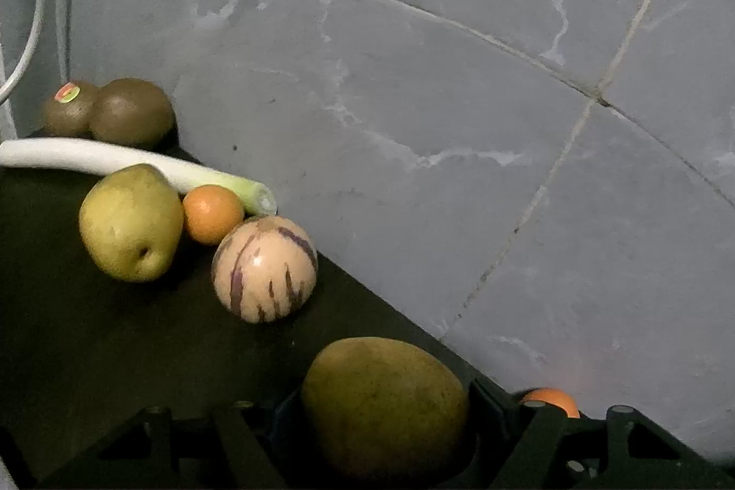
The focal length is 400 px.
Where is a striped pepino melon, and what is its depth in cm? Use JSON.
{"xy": [264, 269], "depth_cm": 15.8}
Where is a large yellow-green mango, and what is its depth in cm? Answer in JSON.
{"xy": [385, 406], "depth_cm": 11.9}
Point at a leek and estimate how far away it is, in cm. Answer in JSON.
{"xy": [89, 155], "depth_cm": 19.6}
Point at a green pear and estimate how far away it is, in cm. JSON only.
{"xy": [130, 223], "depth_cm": 14.4}
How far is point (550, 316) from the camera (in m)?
0.166
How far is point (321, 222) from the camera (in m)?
0.216
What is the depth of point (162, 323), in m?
0.170
